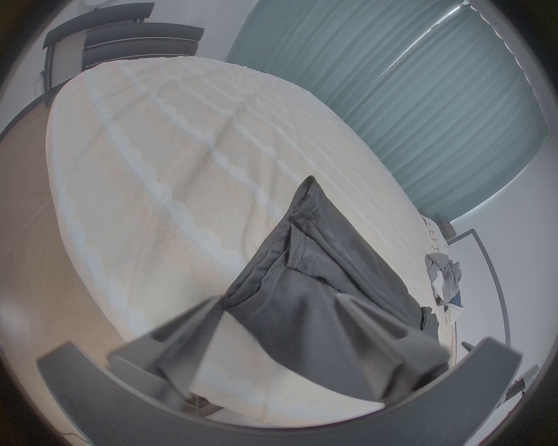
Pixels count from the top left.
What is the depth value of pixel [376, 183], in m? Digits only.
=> 0.486
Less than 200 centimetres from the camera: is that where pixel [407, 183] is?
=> Yes
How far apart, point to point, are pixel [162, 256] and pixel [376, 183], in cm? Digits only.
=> 61.8
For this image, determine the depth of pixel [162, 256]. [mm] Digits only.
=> 83
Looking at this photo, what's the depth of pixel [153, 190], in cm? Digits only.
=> 9.5
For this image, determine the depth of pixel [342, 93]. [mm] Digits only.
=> 1083
